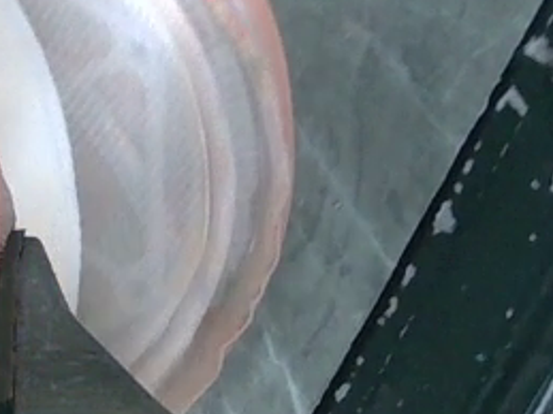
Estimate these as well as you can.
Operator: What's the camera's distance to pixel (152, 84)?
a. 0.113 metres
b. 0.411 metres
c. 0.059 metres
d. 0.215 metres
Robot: d
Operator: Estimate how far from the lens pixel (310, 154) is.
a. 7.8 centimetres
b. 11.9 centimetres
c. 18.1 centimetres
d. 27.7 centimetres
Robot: d
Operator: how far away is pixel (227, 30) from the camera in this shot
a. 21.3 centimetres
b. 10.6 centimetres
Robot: a
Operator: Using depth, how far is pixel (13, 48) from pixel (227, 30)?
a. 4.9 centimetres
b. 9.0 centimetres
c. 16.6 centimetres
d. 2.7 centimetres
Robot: a
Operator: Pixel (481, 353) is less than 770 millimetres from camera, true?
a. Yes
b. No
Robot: a
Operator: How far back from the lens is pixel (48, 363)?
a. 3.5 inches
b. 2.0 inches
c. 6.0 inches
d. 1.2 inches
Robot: a
